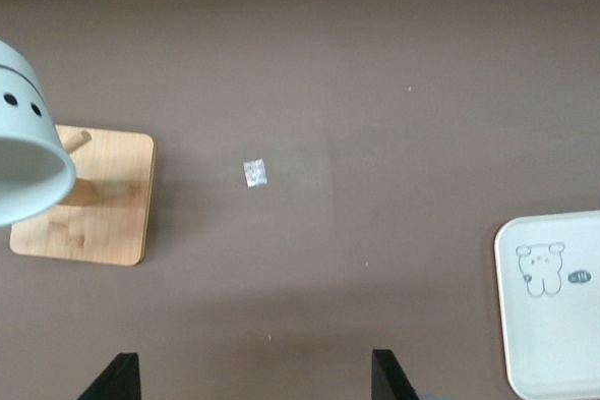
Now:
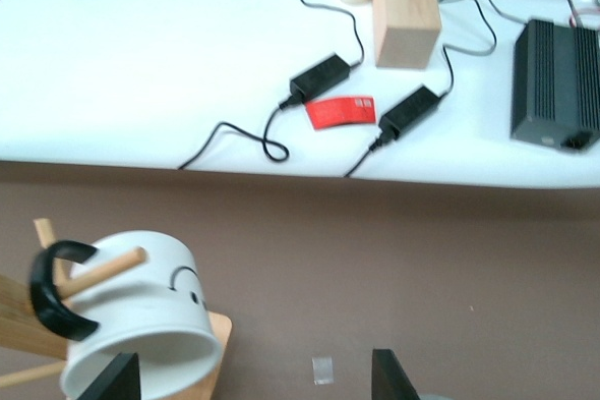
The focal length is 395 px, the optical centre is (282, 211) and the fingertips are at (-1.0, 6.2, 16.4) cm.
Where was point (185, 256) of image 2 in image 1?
out of view
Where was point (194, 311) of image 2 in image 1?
[10, 114]
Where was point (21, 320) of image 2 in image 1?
out of view
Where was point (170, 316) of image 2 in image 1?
out of view
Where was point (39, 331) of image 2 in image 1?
out of view
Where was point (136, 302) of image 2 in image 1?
out of view
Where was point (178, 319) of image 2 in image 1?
out of view
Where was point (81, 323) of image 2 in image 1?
out of view
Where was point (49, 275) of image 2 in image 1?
out of view
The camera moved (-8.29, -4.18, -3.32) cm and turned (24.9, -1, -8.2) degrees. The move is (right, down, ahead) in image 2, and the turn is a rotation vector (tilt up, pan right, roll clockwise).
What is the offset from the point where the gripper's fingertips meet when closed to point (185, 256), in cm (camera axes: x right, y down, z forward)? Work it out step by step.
Same point in image 1: out of view, so can't triangulate
Depth ≈ 28.5 cm
Right of the camera = (x − centre x) × depth ÷ focal length = (185 − 282) × 28.5 ÷ 395 = -7.0 cm
Down from the camera = (y − centre y) × depth ÷ focal length = (256 − 211) × 28.5 ÷ 395 = 3.2 cm
Offset = (right, down, depth) − fingertips = (-7.0, 3.2, 28.5) − (-1.0, 6.2, 16.4) = (-6.0, -3.0, 12.1) cm
Is that point where the fingertips would close? no
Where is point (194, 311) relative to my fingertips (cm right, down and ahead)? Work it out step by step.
Same point in image 1: (10, 114)
Lens distortion: small
Corrected for the turn = (10, 114) rotated by (-24.9, 1, 8.2) degrees = (32, 252)
Shift in x = 32 − 194 = -162 px
Pixels from centre = 32 − 282 = -250 px
Depth = (focal length × move right − pixels from centre × move ahead) ÷ shift = (395 × (-8.29) − (-250) × (-3.32)) ÷ (-162) = (-3274.55 − 830) ÷ (-162) = -4104.55 ÷ (-162) = 25.3 cm
Right of the camera = (x − centre x) × depth ÷ focal length = (194 − 282) × 25.3 ÷ 395 = -5.6 cm
Down from the camera = (y − centre y) × depth ÷ focal length = (311 − 211) × 25.3 ÷ 395 = 6.4 cm
Offset = (right, down, depth) − fingertips = (-5.6, 6.4, 25.3) − (-1.0, 6.2, 16.4) = (-4.6, 0.2, 8.9) cm
Is that point where the fingertips would close? no
